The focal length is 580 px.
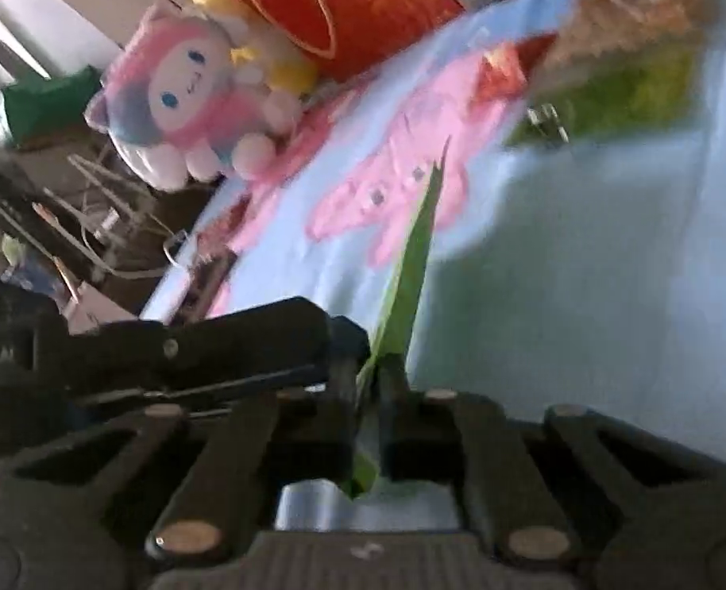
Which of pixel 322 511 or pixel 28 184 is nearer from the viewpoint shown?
pixel 322 511

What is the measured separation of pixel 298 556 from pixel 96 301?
1.831 feet

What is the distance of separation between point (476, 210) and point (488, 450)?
172 mm

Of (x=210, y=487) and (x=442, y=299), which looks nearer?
(x=210, y=487)

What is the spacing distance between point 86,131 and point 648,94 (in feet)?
3.025

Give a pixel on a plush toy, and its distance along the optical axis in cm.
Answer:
[188,98], 54.5 cm

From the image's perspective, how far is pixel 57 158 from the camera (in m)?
0.853

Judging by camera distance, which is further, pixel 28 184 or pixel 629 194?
pixel 28 184

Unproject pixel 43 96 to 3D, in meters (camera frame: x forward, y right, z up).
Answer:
(0.825, -0.523, 0.310)

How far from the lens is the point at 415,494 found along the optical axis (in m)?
0.174

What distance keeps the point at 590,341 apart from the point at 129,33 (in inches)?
33.54

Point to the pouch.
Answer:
(418,257)

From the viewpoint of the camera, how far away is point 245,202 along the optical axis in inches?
22.47

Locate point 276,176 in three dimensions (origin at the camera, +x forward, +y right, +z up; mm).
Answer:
(541, -80, 109)

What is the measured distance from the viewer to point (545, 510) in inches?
2.54

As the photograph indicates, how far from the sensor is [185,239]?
26.88 inches

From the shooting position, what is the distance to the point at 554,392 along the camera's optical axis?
155 millimetres

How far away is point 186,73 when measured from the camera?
0.540m

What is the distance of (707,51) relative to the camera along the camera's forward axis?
0.173m
